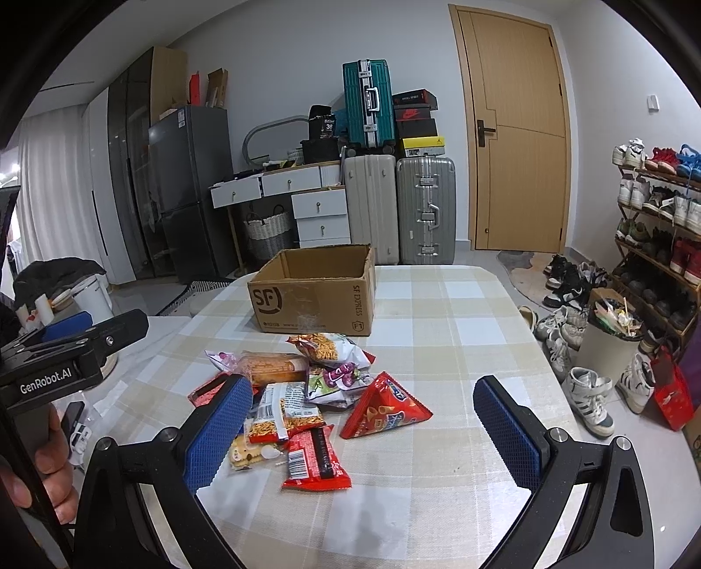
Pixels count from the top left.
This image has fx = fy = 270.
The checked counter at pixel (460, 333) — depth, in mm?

Roughly 440mm.

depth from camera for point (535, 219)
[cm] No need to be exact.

Approximately 214cm.

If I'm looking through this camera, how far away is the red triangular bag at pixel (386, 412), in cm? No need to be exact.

Maybe 28cm.

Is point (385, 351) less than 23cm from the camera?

no

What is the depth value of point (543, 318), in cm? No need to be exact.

That's 119cm.

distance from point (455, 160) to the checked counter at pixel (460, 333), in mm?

Around 2068mm.

